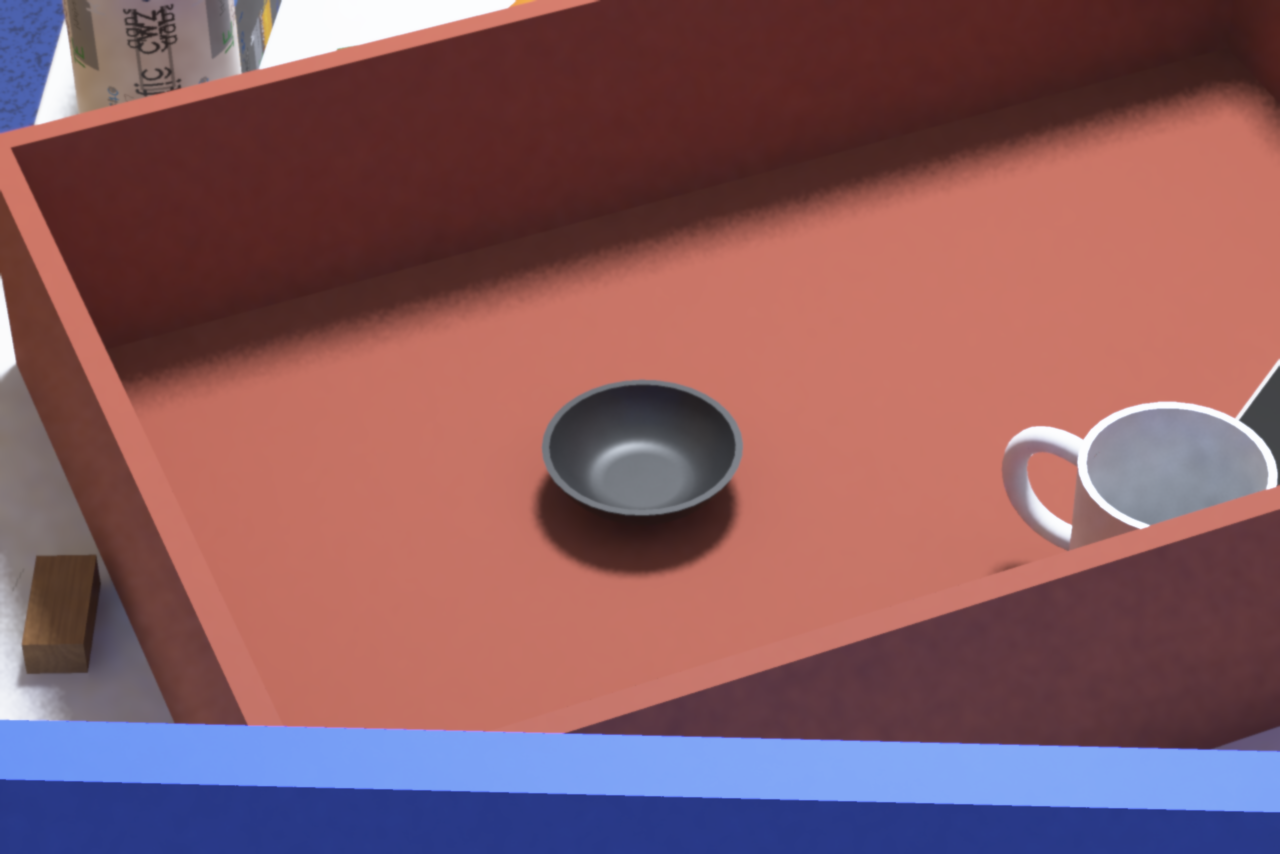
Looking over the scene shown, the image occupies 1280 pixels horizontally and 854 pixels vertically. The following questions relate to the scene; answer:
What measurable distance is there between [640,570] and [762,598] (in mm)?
51

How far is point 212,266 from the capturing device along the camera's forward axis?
1.488m

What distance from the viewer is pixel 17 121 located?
3.044 metres

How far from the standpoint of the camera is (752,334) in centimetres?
149.7

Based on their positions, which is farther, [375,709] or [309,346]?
[309,346]

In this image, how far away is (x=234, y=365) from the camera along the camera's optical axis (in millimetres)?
1485

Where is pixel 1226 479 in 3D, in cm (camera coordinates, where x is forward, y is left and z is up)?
(135.2, -22.8, -2.0)

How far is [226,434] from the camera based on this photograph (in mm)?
1452

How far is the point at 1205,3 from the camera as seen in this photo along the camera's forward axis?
162.5cm

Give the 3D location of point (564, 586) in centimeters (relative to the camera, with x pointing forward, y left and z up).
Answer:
(138.3, 3.0, -6.4)

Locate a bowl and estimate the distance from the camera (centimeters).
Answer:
(642, 450), 143.7 centimeters

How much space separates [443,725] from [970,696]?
0.213m

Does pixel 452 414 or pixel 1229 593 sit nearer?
pixel 1229 593

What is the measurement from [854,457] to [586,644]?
0.503 feet

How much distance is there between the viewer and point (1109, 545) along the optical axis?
48.40 inches

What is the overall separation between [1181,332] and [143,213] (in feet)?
1.462

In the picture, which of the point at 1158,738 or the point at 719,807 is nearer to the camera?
the point at 719,807

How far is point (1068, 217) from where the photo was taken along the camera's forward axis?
1.555 metres
